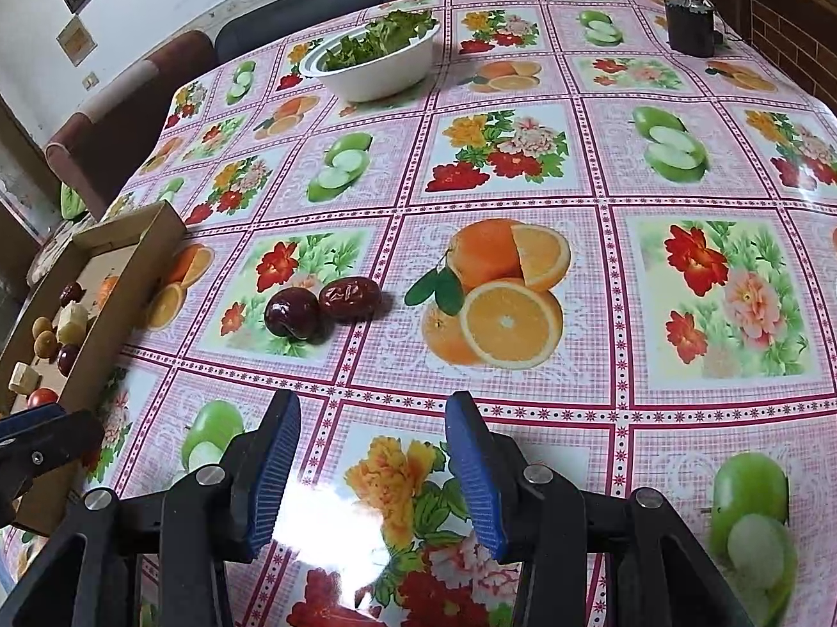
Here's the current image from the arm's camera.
the red jujube at pixel (350, 297) depth (from camera)	19.2 cm.
the red jujube at pixel (350, 297) width across	3.1 cm.
the dark red plum at pixel (293, 311) real width	3.2 cm.
camera proximity the cardboard tray at pixel (128, 287) vs the dark red plum at pixel (293, 311)	The dark red plum.
